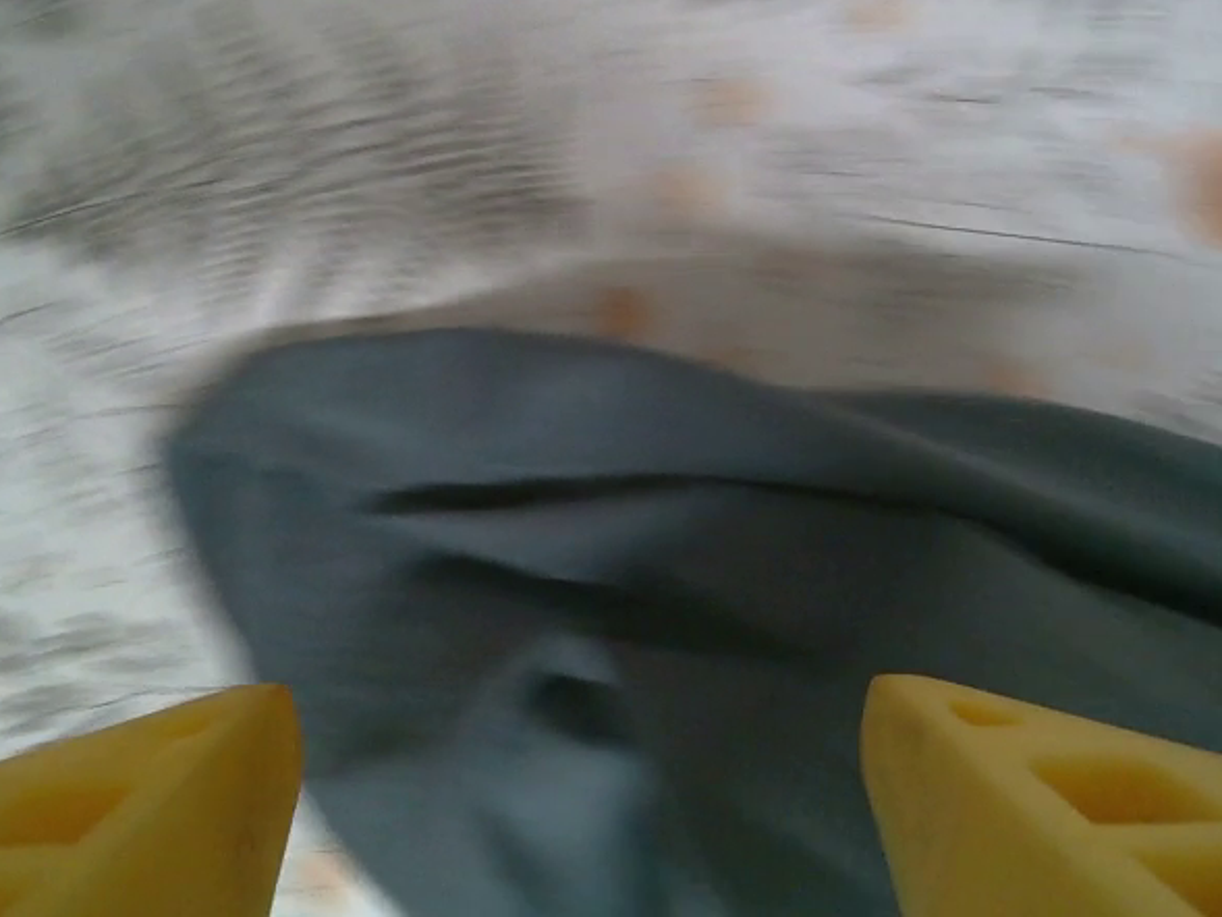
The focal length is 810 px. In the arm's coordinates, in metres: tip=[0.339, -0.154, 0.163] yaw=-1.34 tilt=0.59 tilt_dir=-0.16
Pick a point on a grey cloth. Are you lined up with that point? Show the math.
Grey cloth: pixel (579, 594)
Going straight down, the gripper lands at: (458, 585)
Offset right in the image: about 0.034 m
Offset up in the image: about -0.004 m
Image right, in the arm's axes = (cos(yaw), sin(yaw)) = (cos(-1.34), sin(-1.34)) = (0.229, -0.973)
Image up, in the arm's axes = (-sin(yaw), cos(yaw)) = (0.973, 0.229)
Move = offset right * image right + offset up * image up = 0.034 * (0.229, -0.973) + (-0.004) * (0.973, 0.229) = (0.004, -0.034) m
Goal = tip + move = (0.339, -0.154) + (0.004, -0.034) = (0.343, -0.188) m
Distance to move = sqrt(0.004^2 + (-0.034)^2) = 0.034 m
Lined up (within 0.02 m)? 0.034 >= 0.02, so no
